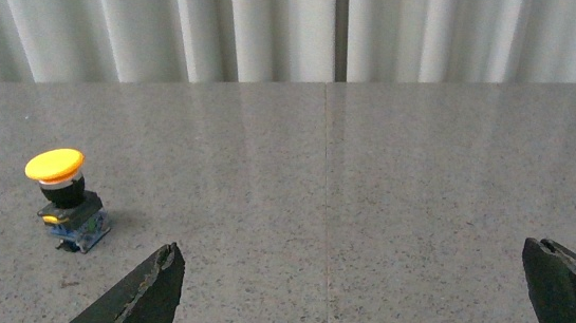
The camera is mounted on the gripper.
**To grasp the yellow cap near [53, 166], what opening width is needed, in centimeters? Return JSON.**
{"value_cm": 3.8}

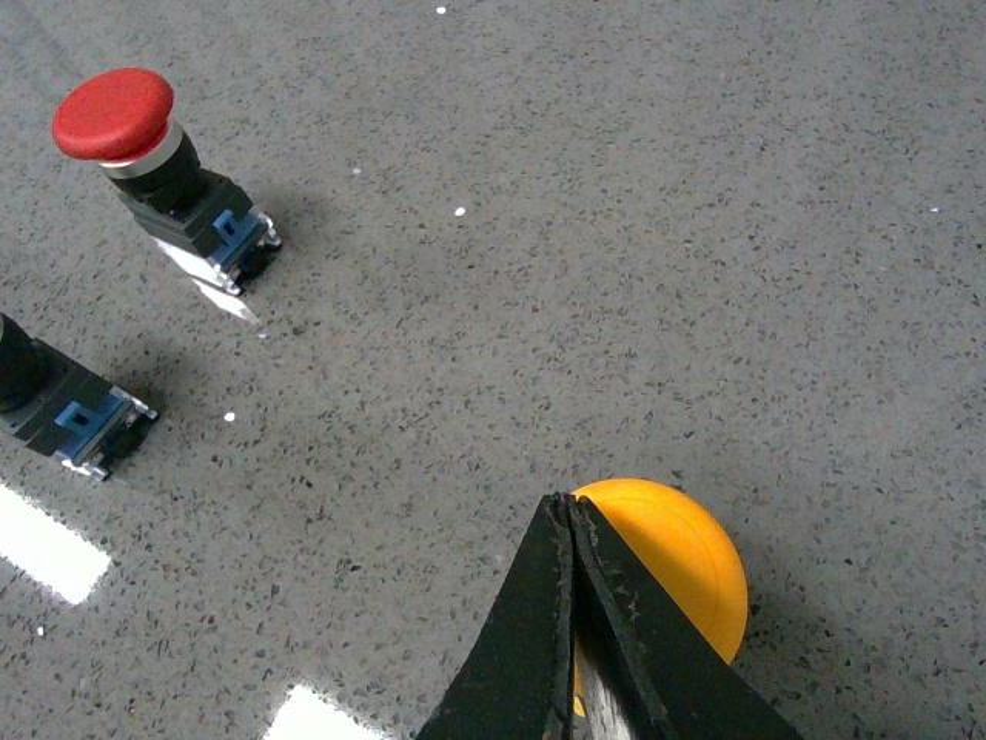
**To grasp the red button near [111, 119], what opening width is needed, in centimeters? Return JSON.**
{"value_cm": 3.6}

